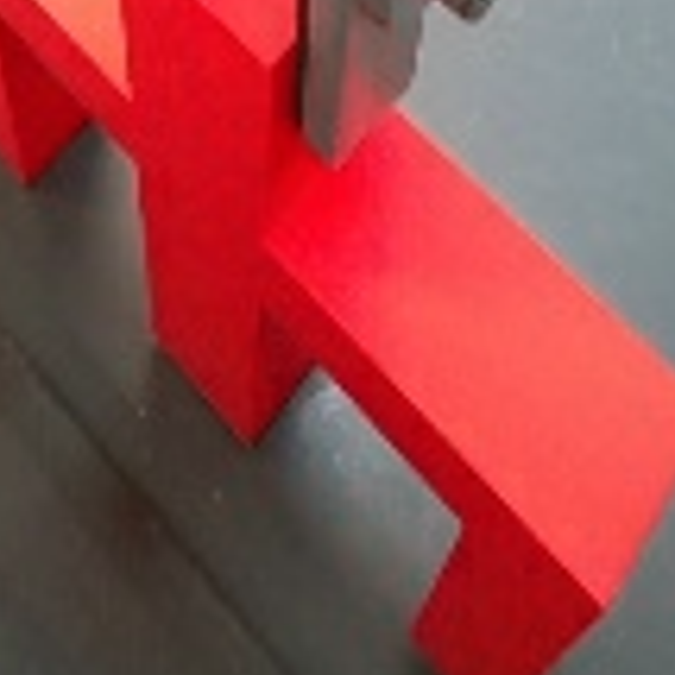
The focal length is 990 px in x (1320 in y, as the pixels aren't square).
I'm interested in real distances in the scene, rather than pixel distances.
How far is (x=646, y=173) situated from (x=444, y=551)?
0.304ft

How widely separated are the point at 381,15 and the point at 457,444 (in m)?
0.05

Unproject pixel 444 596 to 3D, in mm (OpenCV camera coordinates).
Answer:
(19, 35, 188)

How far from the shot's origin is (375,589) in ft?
0.70

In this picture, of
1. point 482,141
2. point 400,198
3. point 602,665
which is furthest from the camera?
point 482,141

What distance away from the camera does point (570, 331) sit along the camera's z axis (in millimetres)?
160

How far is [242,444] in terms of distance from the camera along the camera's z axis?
21.9 centimetres

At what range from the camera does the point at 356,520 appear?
21.7 centimetres

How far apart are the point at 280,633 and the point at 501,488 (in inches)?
2.84

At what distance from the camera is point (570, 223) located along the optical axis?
248 millimetres

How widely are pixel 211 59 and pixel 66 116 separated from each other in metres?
0.10

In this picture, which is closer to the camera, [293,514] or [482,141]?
[293,514]

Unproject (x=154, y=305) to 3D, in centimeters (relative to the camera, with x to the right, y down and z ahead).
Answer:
(-4.1, -0.5, 21.6)

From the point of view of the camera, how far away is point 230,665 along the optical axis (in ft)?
0.60

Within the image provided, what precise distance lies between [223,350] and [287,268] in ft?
0.14

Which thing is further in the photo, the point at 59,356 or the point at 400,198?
the point at 59,356

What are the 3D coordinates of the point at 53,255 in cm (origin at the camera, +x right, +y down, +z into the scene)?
(-6.7, -1.4, 22.7)

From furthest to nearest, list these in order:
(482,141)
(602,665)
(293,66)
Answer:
(482,141)
(602,665)
(293,66)

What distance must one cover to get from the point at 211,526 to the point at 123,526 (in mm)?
27

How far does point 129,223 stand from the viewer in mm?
232

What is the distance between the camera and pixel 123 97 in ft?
0.56

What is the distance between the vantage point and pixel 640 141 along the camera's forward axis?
0.848 feet

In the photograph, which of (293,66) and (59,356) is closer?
(293,66)
